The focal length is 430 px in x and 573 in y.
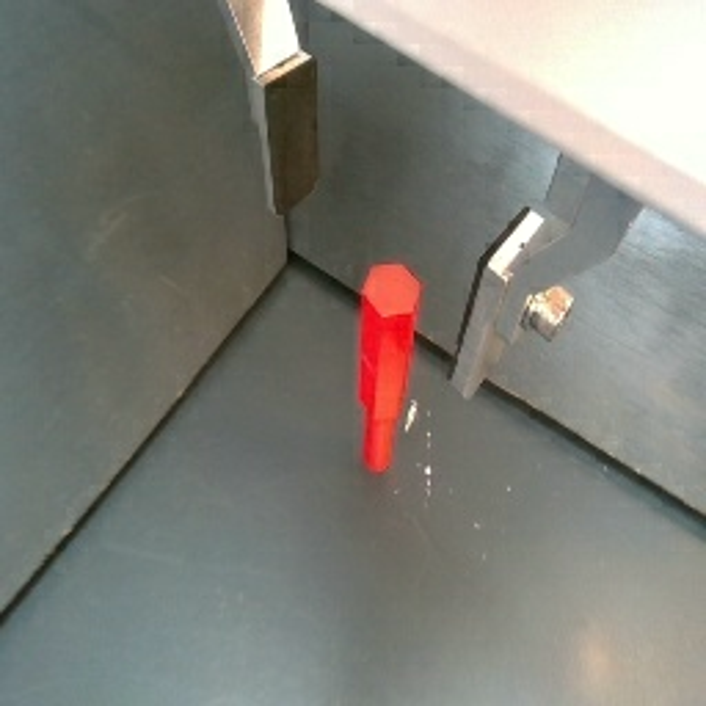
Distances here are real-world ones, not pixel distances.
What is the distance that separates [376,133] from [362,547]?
0.19 m

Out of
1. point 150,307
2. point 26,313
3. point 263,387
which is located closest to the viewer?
point 26,313

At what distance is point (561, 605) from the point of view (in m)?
0.21

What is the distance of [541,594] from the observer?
209mm

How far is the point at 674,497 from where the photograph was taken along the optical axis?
22.5 centimetres

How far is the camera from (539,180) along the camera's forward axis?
9.64 inches

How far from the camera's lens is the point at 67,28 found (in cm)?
22.1

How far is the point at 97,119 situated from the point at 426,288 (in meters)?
0.20

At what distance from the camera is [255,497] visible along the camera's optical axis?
0.23 meters

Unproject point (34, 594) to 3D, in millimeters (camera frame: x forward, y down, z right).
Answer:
(206, 86, -149)

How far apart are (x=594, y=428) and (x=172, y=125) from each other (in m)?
0.28

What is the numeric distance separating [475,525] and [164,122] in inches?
9.62

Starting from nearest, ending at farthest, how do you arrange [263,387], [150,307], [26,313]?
[26,313] → [150,307] → [263,387]

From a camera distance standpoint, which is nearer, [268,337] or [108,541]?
[108,541]

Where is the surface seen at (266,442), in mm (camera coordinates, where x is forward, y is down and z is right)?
(247, 37, -45)

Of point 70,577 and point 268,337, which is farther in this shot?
point 268,337

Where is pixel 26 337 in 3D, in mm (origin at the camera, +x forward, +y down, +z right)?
(205, -7, -153)

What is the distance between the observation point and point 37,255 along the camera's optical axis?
21.0cm

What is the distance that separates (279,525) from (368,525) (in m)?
0.05

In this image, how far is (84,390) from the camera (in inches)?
8.65

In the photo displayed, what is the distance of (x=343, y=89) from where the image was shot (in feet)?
0.94

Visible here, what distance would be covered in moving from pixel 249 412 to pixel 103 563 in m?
0.09
